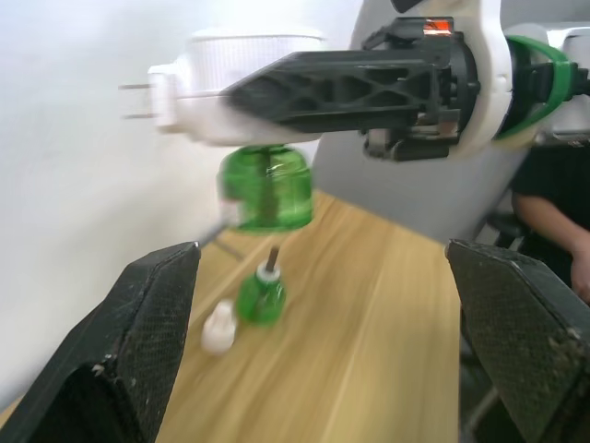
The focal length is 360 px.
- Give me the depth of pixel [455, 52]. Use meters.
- 0.140 m
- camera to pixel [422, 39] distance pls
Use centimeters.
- 13.7 cm
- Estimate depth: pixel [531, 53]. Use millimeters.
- 156 mm
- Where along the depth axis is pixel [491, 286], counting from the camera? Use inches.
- 3.2 in
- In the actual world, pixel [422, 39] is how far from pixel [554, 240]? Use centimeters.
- 95.6 cm
